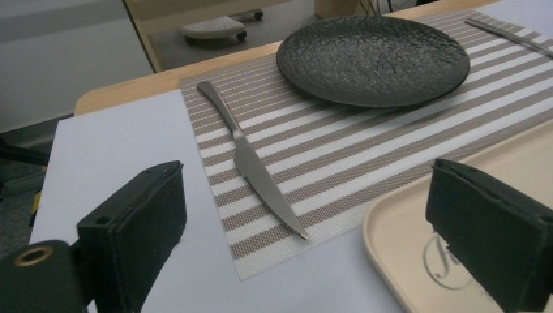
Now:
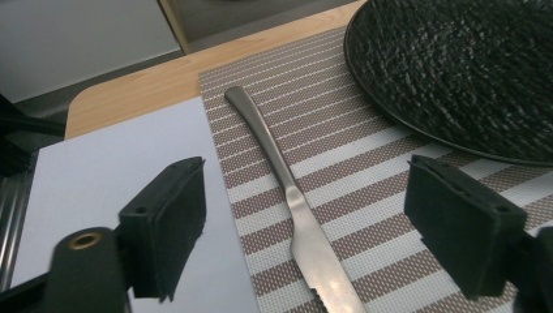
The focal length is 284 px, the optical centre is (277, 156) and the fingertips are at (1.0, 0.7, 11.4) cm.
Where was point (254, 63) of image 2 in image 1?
[220, 71]
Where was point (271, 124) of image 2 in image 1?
[228, 102]
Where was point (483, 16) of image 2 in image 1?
[360, 31]
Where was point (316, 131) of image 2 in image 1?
[257, 104]
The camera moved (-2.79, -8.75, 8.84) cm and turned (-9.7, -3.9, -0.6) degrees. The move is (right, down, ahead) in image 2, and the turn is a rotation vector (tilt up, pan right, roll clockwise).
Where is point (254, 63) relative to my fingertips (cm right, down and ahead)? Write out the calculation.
Match in image 1: (220, 71)
Lens distortion: small
Corrected for the turn = (220, 71) rotated by (9.7, 3.9, 0.6) degrees = (238, 16)
Parallax in y = 16 − 63 = -47 px
Pixels from centre = 16 − 156 = -140 px
Depth = (focal length × move down − pixels from centre × move ahead) ÷ parallax = (284 × (-8.75) − (-140) × 8.84) ÷ (-47) = (-2485 − (-1237.6)) ÷ (-47) = -1247.4 ÷ (-47) = 26.5 cm
Right of the camera = (x − centre x) × depth ÷ focal length = (254 − 277) × 26.5 ÷ 284 = -2.1 cm
Down from the camera = (y − centre y) × depth ÷ focal length = (63 − 156) × 26.5 ÷ 284 = -8.7 cm
From the fingertips = (right, down, depth) − fingertips = (-2.1, -8.7, 26.5) − (1.0, 0.7, 11.4) = (-3.1, -9.4, 15.1) cm
Between the fingers? no
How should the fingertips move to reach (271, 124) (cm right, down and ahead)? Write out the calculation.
Match in image 1: (228, 102)
Lens distortion: small
Corrected for the turn = (228, 102) rotated by (9.7, 3.9, 0.6) degrees = (247, 50)
Parallax in y = 50 − 124 = -74 px
Pixels from centre = 50 − 156 = -106 px
Depth = (focal length × move down − pixels from centre × move ahead) ÷ parallax = (284 × (-8.75) − (-106) × 8.84) ÷ (-74) = (-2485 − (-937.04)) ÷ (-74) = -1547.96 ÷ (-74) = 20.9 cm
Right of the camera = (x − centre x) × depth ÷ focal length = (271 − 277) × 20.9 ÷ 284 = -0.4 cm
Down from the camera = (y − centre y) × depth ÷ focal length = (124 − 156) × 20.9 ÷ 284 = -2.4 cm
From the fingertips = (right, down, depth) − fingertips = (-0.4, -2.4, 20.9) − (1.0, 0.7, 11.4) = (-1.4, -3.1, 9.5) cm
Between the fingers? no
